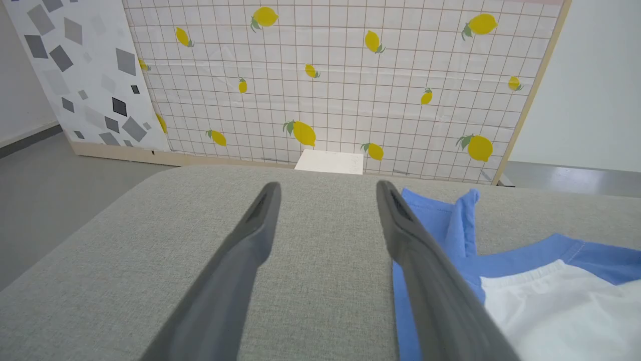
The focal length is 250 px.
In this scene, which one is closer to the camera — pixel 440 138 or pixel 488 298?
pixel 488 298

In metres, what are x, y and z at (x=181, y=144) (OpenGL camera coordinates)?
(-0.562, 0.107, -0.994)

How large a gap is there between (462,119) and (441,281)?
83.0 cm

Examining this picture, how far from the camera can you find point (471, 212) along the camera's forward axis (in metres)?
0.266

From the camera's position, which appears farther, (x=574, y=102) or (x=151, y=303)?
(x=574, y=102)

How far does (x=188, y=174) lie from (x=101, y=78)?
0.866m

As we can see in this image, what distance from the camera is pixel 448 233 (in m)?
0.244

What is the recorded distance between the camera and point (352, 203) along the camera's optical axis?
30.0 cm

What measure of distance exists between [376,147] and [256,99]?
0.444 meters

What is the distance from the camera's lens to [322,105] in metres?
0.808

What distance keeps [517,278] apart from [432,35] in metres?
0.659

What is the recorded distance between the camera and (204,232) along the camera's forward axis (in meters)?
0.261

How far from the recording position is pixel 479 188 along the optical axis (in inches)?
13.41

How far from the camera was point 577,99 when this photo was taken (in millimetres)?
826

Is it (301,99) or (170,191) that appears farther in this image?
(301,99)

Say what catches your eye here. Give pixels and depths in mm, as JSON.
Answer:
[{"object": "white block", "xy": [329, 161], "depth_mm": 834}]

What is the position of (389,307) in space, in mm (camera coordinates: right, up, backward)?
(54, -105, -185)

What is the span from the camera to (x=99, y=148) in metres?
1.100
